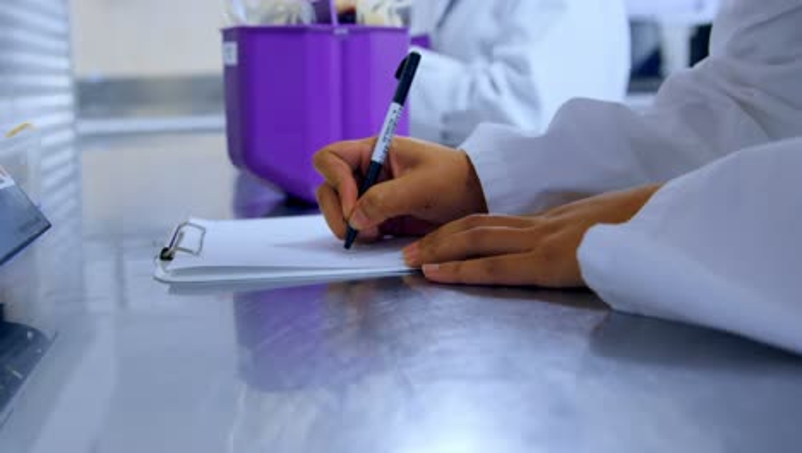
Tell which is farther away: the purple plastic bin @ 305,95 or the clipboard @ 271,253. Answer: The farther one is the purple plastic bin.
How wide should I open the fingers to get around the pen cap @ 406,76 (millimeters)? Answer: Approximately 14 mm.
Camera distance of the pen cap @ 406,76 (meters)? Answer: 1.085 m or so.
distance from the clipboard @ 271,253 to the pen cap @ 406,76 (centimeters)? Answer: Straight line: 18.1 cm.
